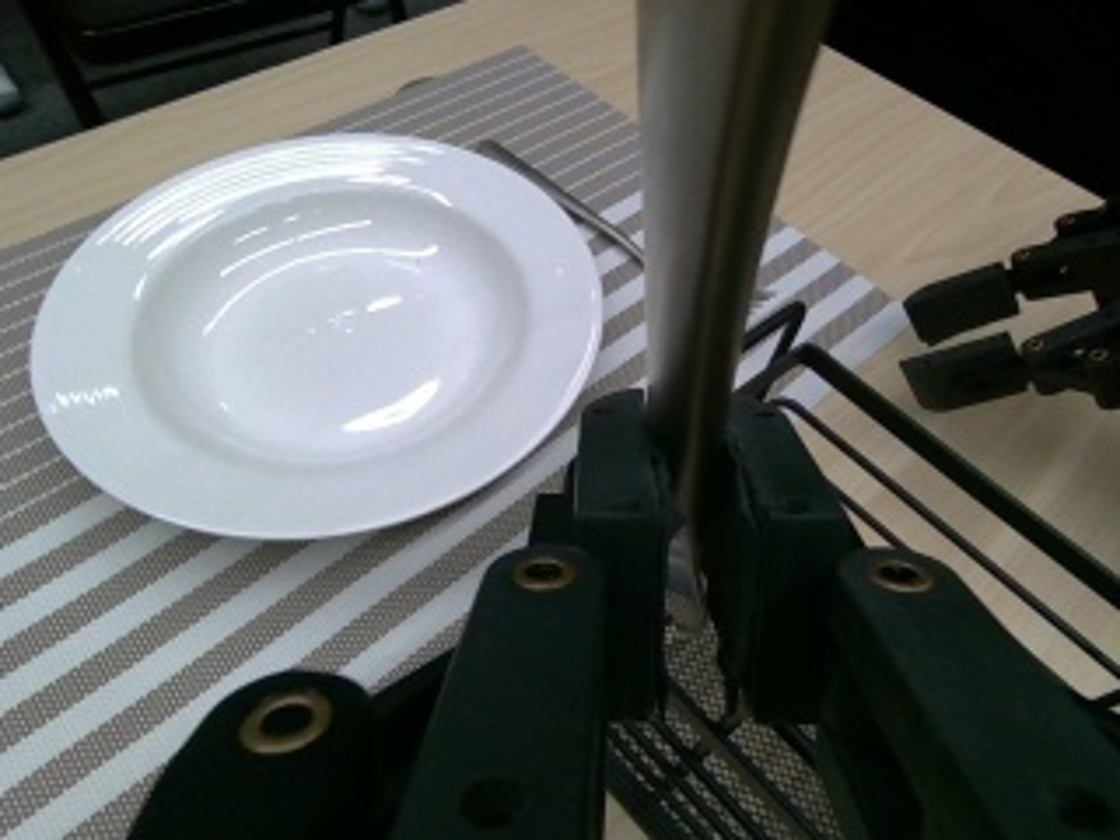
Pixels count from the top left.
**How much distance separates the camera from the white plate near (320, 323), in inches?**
The camera is separated from the white plate near (320, 323) by 12.7 in.

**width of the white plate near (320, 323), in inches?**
The width of the white plate near (320, 323) is 8.1 in.

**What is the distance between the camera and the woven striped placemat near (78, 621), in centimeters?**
Along the camera's viewing axis, the woven striped placemat near (78, 621) is 25.0 cm out.

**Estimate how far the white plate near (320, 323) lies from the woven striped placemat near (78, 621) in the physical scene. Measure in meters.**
The distance of the woven striped placemat near (78, 621) from the white plate near (320, 323) is about 0.141 m.

